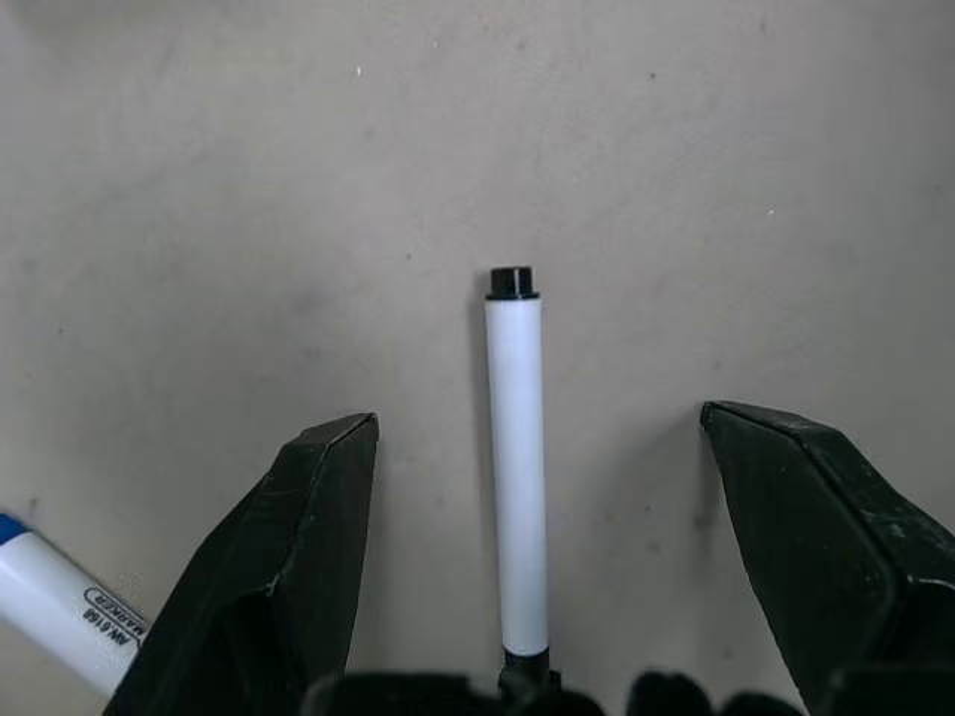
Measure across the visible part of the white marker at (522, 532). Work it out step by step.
Actual span ~ 8.0 cm
Opposite edges: (512, 267), (529, 683)
Span in the image = sqrt((529 - 512)**2 + (683 - 267)**2) = 416 px
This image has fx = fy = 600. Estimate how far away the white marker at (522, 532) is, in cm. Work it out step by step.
Depth = focal length * actual span / span in the image = 600 * 8.0 / 416 = 11.5 cm
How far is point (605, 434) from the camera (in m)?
0.115
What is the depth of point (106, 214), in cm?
11.3
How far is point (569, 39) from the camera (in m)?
0.105
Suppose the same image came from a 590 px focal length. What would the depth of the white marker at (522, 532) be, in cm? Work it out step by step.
Depth = focal length * actual span / span in the image = 590 * 8.0 / 416 = 11.3 cm
